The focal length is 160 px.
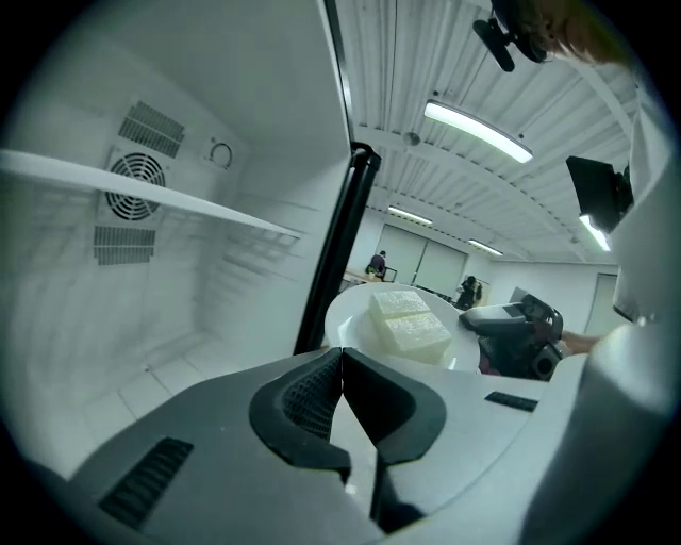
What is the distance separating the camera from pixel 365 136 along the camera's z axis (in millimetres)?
3083

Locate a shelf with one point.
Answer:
[160, 198]

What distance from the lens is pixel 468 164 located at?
107.89 inches

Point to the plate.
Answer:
[367, 325]
